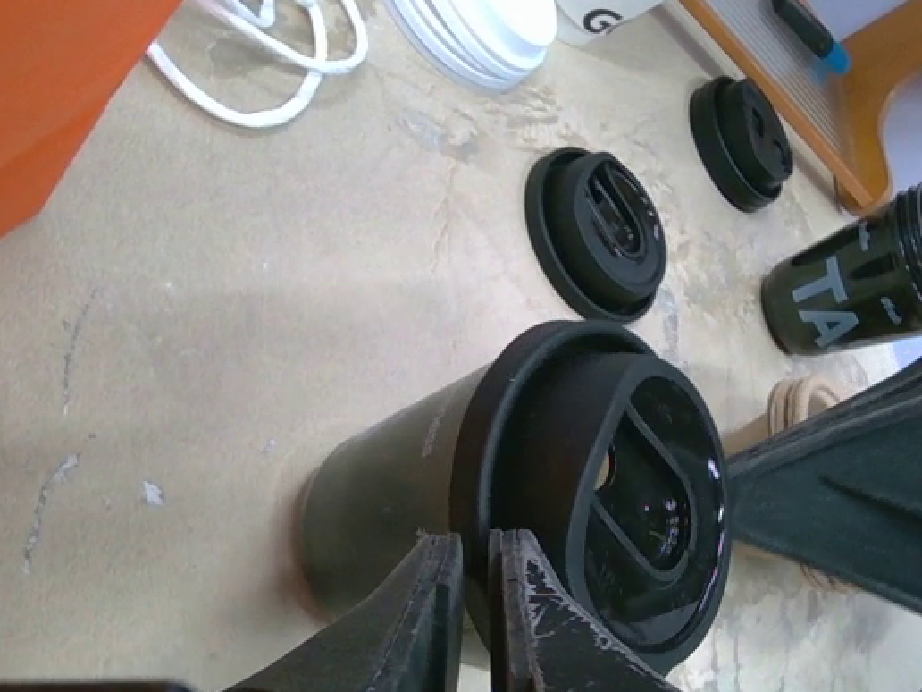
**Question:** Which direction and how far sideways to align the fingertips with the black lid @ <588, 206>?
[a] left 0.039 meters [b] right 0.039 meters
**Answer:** b

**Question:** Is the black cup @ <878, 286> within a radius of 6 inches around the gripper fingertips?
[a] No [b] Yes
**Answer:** a

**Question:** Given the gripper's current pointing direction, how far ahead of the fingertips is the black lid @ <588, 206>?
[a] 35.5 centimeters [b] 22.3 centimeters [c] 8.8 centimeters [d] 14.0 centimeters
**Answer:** b

